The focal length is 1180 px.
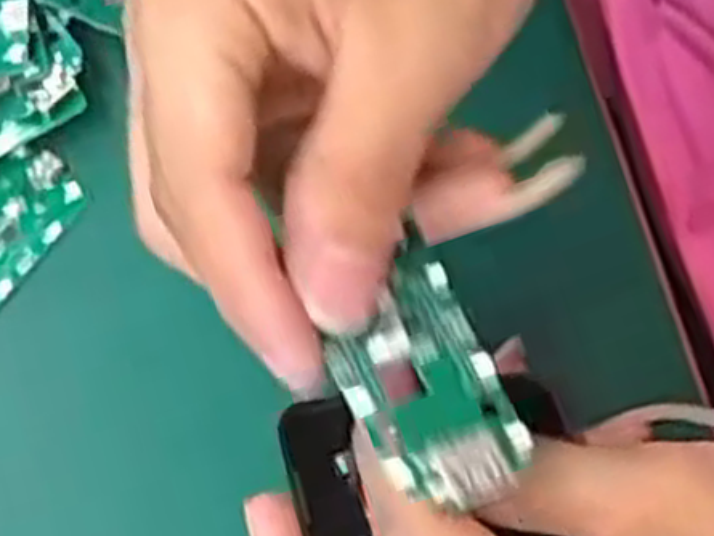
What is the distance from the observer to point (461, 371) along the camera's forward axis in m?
0.231

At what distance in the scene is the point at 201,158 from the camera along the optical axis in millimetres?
212

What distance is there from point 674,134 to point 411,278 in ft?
0.818

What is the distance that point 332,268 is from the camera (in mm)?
227

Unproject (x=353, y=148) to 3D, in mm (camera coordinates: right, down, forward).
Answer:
(-1, -23, 225)

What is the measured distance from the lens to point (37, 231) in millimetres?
337

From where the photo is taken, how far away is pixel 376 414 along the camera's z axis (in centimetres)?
22.4

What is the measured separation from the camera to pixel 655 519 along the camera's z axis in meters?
0.253

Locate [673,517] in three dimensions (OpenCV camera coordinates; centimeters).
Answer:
(6.4, 5.1, 25.3)

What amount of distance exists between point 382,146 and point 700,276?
25.3 centimetres

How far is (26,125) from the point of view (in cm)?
33.4

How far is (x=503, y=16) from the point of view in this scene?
0.236 meters

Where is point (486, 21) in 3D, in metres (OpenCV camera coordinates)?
(0.025, -0.048, 0.235)

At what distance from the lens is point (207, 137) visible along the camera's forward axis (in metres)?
0.212

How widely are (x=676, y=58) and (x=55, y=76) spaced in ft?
0.822
